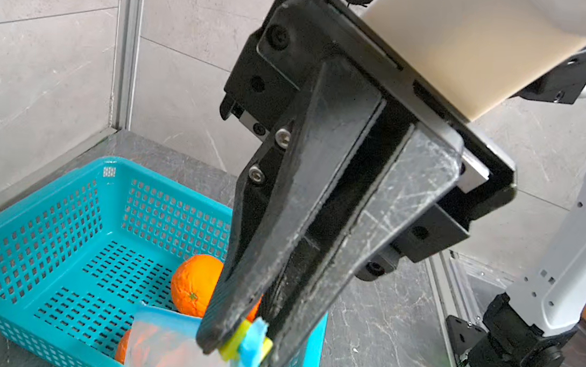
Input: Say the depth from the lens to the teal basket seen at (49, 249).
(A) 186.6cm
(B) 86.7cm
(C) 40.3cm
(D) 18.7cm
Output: C
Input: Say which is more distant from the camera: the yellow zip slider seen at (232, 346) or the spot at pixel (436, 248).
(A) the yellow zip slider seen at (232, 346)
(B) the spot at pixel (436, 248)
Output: B
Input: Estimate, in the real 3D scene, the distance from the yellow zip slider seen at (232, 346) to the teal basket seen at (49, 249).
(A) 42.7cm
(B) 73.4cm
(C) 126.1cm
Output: A
